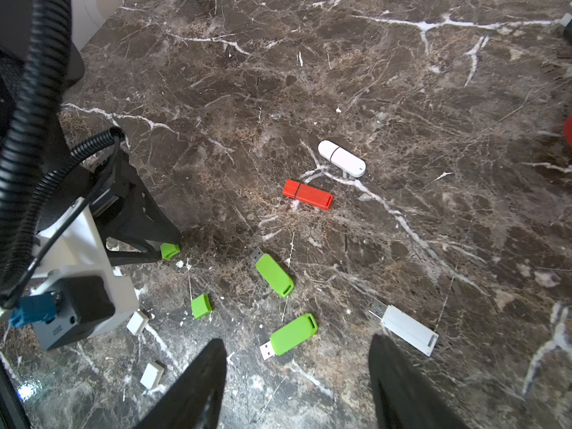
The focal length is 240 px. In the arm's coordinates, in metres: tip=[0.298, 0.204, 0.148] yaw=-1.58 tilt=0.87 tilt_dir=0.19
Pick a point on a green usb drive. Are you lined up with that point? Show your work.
Green usb drive: pixel (298, 330)
Going straight down, the gripper lands at: (334, 331)
Error right in the picture ≈ -0.031 m
Error up in the picture ≈ 0.001 m
Picture right, in the arm's axes = (cos(yaw), sin(yaw)) = (cos(-1.58), sin(-1.58)) = (-0.009, -1.000)
Picture up, in the arm's axes = (-sin(yaw), cos(yaw)) = (1.000, -0.009)
Move = error right × picture right + error up × picture up = -0.031 × (-0.009, -1.000) + 0.001 × (1.000, -0.009) = (0.001, 0.031) m
New position = tip + move = (0.298, 0.204) + (0.001, 0.031) = (0.299, 0.235) m
Length of the move = √(0.001² + 0.031²) = 0.031 m
Lined up (within 0.02 m)? 0.031 ≥ 0.02, so no
